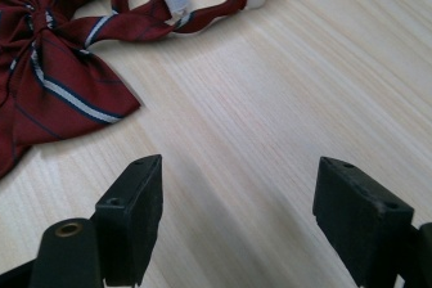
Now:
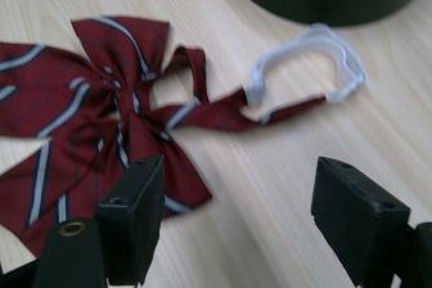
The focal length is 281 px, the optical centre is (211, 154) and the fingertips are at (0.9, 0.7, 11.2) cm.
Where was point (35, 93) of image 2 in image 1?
out of view
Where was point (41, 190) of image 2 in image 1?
out of view
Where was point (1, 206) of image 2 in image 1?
out of view
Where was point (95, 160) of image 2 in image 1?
[9, 81]
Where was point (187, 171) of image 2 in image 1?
[112, 84]
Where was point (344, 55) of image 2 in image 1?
out of view
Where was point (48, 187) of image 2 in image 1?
out of view
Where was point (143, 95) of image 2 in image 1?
[57, 12]
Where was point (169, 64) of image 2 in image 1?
out of view
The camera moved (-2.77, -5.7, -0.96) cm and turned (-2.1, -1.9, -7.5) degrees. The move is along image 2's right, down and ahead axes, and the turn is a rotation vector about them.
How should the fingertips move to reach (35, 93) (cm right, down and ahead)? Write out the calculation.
Same point in image 1: out of view, so can't triangulate
Depth ≈ 16.8 cm
Right of the camera ≈ -10.7 cm
Down from the camera ≈ -3.7 cm
From the fingertips = (right, down, depth) - fingertips = (-10.7, -3.7, 16.8) - (0.9, 0.7, 11.2) = (-11.6, -4.4, 5.6) cm
Would closing now pinch that exact spot? no
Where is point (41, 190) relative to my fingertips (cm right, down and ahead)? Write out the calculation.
Same point in image 1: out of view, so can't triangulate
Depth ≈ 14.9 cm
Right of the camera = (x - centre x) × depth / focal length = (41 - 211) × 14.9 / 281 = -9.0 cm
Down from the camera = (y - centre y) × depth / focal length = (190 - 154) × 14.9 / 281 = 1.9 cm
From the fingertips = (right, down, depth) - fingertips = (-9.0, 1.9, 14.9) - (0.9, 0.7, 11.2) = (-9.9, 1.2, 3.7) cm
Would closing now pinch that exact spot? no
